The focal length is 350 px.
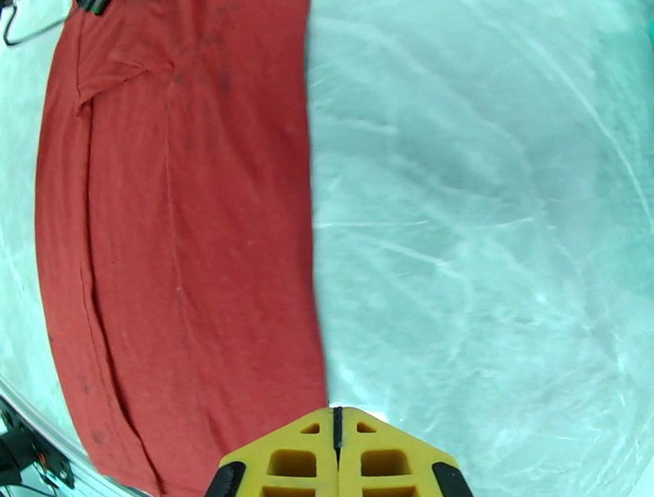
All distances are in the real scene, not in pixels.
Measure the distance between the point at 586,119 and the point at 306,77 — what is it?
22.6 centimetres

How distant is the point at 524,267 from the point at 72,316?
0.38m

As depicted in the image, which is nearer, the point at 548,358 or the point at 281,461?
the point at 281,461

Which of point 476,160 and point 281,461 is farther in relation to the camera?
point 476,160

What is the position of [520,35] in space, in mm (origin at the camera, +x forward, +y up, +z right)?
(206, 176, 150)

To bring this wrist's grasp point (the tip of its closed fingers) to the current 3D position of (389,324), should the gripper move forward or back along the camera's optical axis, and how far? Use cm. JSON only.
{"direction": "forward", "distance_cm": 13.4}

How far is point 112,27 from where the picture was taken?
230mm

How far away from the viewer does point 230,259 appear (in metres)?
0.23

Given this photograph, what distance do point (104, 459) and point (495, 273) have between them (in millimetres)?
425

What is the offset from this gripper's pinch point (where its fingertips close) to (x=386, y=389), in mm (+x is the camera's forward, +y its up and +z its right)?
(136, -48, 32)

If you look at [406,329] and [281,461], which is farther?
[406,329]

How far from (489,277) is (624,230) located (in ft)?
0.47

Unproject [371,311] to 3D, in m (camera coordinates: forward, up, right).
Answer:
(0.224, -0.040, 0.022)

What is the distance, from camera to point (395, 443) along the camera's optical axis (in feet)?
0.22

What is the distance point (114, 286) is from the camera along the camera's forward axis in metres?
0.23

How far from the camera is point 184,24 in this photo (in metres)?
0.22

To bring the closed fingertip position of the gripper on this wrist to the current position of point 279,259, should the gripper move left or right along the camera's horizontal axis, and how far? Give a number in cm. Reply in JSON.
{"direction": "left", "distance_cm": 4.1}

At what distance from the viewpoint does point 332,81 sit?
219 mm

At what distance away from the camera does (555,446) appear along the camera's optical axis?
21.8 centimetres

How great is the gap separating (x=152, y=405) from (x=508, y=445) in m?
0.30

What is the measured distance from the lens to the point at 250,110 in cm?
22.3

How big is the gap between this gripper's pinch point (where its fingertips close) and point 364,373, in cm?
14.2

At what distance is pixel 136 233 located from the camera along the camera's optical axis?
0.758 ft

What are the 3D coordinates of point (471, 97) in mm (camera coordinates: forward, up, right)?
(213, 108, 95)

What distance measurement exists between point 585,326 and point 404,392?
15.7cm
